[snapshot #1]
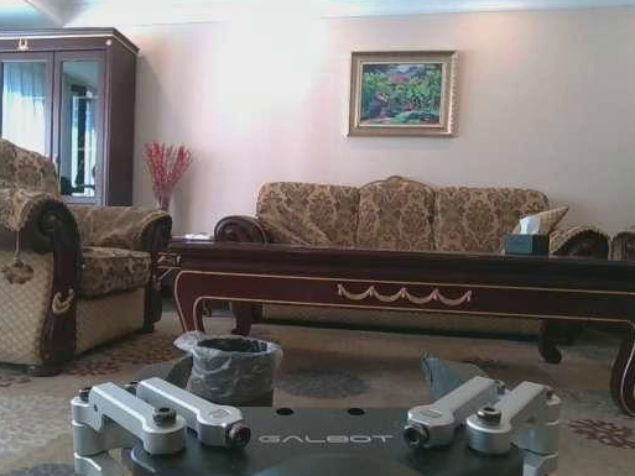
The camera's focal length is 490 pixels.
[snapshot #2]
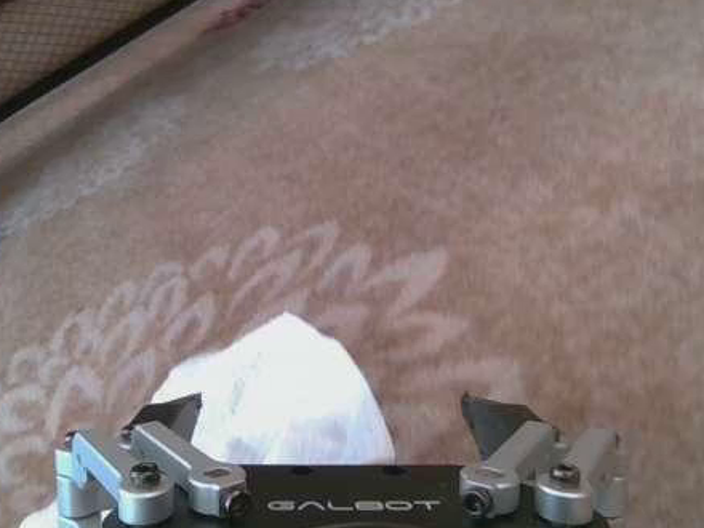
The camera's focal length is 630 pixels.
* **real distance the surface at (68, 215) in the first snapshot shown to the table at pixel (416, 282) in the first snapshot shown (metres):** 1.26
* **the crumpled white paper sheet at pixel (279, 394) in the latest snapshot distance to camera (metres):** 0.28
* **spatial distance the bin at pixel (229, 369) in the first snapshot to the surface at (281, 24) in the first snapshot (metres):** 3.43
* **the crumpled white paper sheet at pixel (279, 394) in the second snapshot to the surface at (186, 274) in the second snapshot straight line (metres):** 0.21
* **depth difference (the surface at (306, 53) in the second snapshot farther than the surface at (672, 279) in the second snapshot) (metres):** 0.52
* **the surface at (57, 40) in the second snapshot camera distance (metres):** 1.62
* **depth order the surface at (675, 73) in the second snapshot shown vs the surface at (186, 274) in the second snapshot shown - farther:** surface at (186, 274) in the second snapshot shown
